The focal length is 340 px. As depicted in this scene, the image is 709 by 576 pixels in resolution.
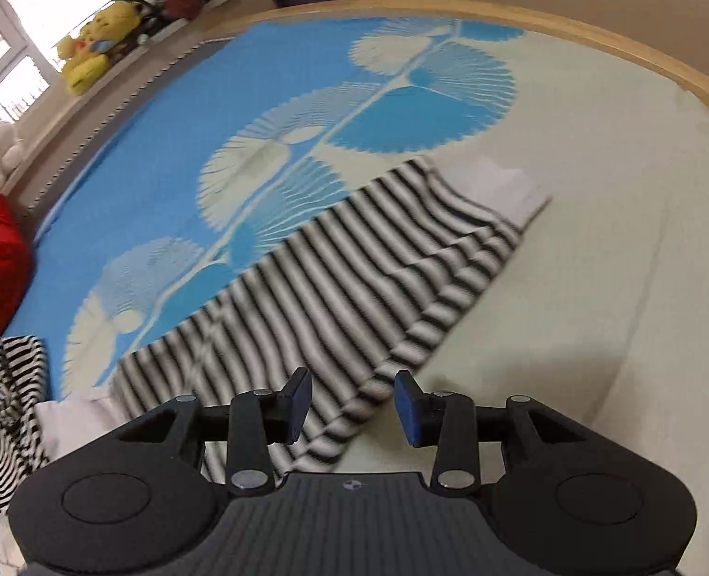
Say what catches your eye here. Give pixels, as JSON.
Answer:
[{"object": "yellow plush toy", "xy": [90, 51]}]

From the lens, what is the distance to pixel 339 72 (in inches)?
17.93

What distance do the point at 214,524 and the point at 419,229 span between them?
23.6cm

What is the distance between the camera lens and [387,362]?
0.211m

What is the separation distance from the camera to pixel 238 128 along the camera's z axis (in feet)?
1.500

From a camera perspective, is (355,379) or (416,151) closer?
(355,379)

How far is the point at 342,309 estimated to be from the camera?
23.5 cm

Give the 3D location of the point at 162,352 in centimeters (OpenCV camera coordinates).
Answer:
(-15.6, 5.2, 25.3)

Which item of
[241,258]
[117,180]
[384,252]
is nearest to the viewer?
[384,252]

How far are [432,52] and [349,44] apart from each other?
0.168 metres

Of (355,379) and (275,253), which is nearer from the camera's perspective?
(355,379)

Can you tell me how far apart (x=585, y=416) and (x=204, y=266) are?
0.340m

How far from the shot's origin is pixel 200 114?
21.29 inches

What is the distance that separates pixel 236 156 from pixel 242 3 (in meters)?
1.018

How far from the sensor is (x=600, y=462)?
52 mm

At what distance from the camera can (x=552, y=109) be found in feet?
0.972

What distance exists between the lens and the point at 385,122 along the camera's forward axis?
13.96 inches

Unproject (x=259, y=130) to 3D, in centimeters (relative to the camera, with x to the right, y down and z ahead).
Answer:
(-12.7, -21.2, 43.0)
